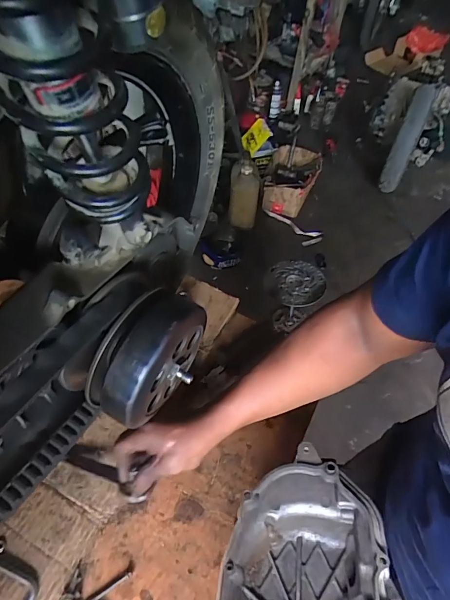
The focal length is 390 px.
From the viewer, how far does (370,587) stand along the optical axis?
357mm

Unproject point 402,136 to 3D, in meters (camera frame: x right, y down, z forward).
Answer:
(0.794, -0.733, 1.735)

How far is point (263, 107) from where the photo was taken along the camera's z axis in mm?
2524

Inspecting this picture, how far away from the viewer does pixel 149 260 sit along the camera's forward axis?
1.239 feet

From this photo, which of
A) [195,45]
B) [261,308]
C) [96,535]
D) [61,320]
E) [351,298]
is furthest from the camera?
[261,308]

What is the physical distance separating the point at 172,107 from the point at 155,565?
534 mm

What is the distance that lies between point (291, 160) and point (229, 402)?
5.880ft

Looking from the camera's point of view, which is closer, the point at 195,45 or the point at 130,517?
the point at 195,45

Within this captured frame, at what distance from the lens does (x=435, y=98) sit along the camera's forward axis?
1.870m

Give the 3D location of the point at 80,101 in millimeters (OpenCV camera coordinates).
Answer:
(-72, -99, 193)

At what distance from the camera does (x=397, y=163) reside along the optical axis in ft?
6.058

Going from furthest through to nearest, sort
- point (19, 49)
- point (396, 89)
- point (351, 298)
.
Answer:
point (396, 89) > point (351, 298) > point (19, 49)

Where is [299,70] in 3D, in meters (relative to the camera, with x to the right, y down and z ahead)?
(0.460, -1.413, 2.388)

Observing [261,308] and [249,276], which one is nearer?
[261,308]

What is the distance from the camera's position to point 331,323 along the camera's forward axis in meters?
0.422

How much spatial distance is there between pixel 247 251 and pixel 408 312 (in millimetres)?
1469

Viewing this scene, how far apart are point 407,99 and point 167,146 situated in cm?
203.9

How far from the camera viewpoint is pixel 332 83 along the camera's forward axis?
2.541m

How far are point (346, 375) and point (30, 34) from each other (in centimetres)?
40.4

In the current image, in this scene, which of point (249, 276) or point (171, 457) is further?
point (249, 276)

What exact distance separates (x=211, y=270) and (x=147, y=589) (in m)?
1.313

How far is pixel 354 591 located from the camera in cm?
37.6

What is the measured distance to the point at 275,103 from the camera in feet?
8.146
